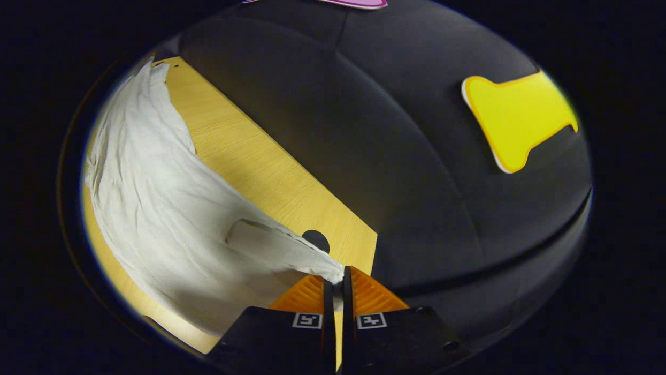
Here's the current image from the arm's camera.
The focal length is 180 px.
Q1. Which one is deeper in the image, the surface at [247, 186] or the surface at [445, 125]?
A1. surface at [247, 186]

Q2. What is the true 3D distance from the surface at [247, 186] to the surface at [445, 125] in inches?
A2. 14.1

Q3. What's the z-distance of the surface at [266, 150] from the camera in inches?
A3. 13.7

